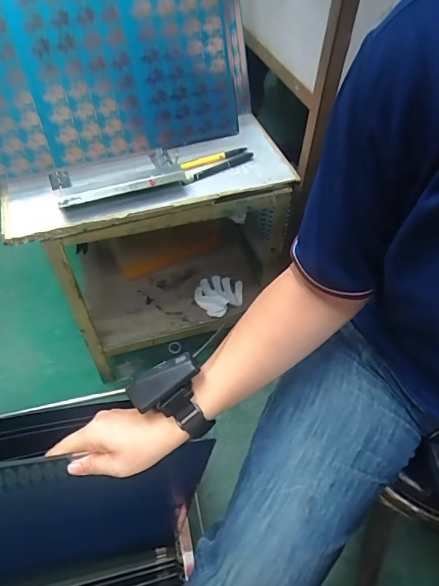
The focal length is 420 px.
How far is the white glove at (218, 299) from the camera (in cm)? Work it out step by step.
Edges: (193, 296), (243, 296)
Real size across the line of sight ≈ 11.3 cm
Apparent size = 243 - 193 = 50 px
Depth = focal length × real size / apparent size = 420 × 11.3 / 50 = 94.9 cm
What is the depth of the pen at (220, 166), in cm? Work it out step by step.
Edges: (192, 177), (253, 154)
Real size across the line of sight ≈ 11.0 cm
Apparent size = √((253 - 192)² + (177 - 154)²) = 65 px
Depth = focal length × real size / apparent size = 420 × 11.0 / 65 = 71.1 cm
